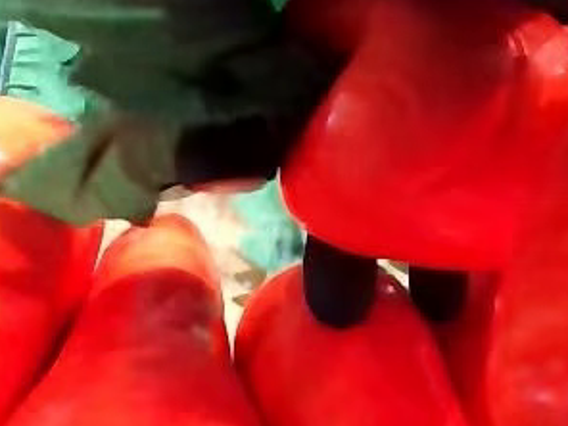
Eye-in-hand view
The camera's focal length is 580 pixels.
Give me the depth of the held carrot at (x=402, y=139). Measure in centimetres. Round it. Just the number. 7
